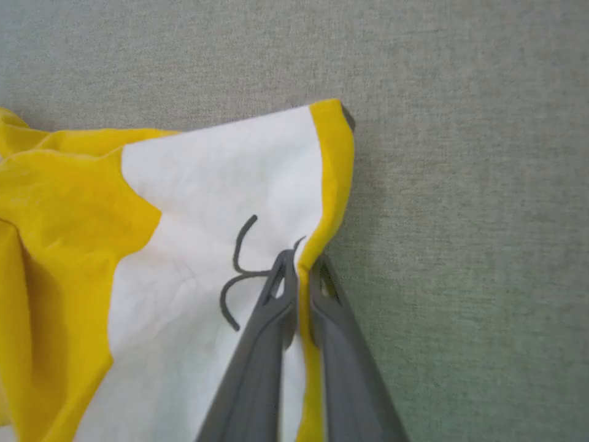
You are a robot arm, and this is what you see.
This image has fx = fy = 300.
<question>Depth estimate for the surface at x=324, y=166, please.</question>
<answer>9.0 cm</answer>
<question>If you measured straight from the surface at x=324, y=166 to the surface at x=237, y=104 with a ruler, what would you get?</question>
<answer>6.8 cm</answer>
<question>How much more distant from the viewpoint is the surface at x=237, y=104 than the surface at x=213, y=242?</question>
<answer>2.3 cm</answer>
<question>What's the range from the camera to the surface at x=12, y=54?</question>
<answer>19.4 cm</answer>
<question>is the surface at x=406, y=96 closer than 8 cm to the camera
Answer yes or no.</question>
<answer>no</answer>
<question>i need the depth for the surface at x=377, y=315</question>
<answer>11.0 cm</answer>
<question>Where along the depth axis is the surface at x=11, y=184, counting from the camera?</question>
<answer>11.9 cm</answer>
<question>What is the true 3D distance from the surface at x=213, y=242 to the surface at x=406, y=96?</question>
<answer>9.4 cm</answer>
